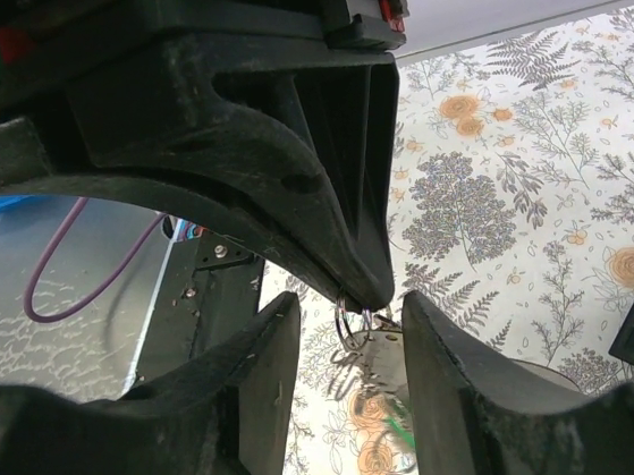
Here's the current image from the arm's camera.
How much distance separates the camera from the point at <317, 349> in inches?
17.1
How much more remote from the camera is the point at <517, 163> than the point at <543, 246> in inches?
2.7
If I drew a straight line from the keys located at <387, 358> to the point at <543, 246>, how long would it be in inches?
11.8
As seen in the photo, which lies farther from the camera: the point at <119, 303> or the keys located at <387, 358>?
point at <119, 303>
the depth at the point at <411, 95> in inches?
24.1
